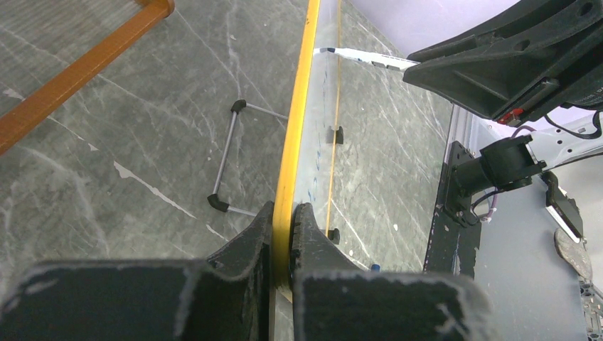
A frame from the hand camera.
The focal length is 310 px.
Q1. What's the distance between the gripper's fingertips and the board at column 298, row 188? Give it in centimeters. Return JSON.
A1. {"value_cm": 2.6}

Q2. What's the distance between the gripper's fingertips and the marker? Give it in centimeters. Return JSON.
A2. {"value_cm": 16.0}

